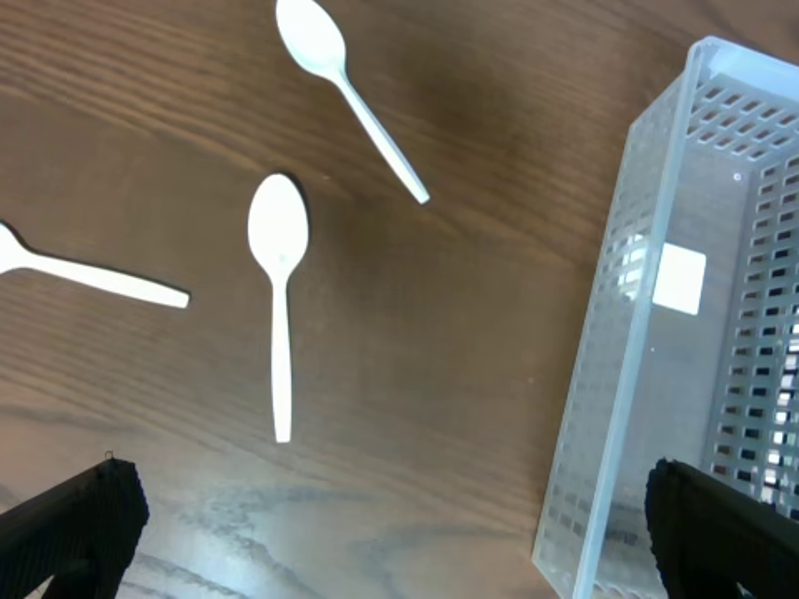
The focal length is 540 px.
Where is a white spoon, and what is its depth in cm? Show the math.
Location: (278, 227)
Opposite edges: (278, 175), (278, 441)
Size in pixels = 441 - 175 = 266 px
Actual size ≈ 17.1 cm
Depth = focal length * actual size / size in pixels = 540 * 17.1 / 266 = 34.7 cm
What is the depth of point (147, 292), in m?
0.339
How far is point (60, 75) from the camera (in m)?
0.353
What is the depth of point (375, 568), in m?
0.335
